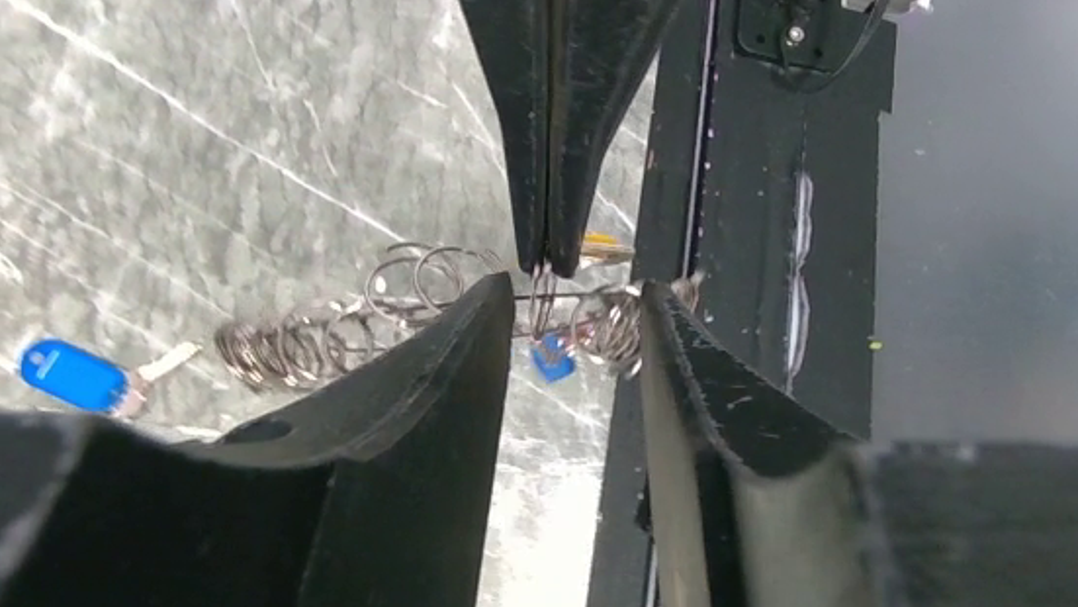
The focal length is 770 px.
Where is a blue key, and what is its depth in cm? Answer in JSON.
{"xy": [57, 367], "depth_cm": 35.7}
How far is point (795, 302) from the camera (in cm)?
45.3
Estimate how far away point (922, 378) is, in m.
0.462
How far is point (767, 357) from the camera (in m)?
0.442
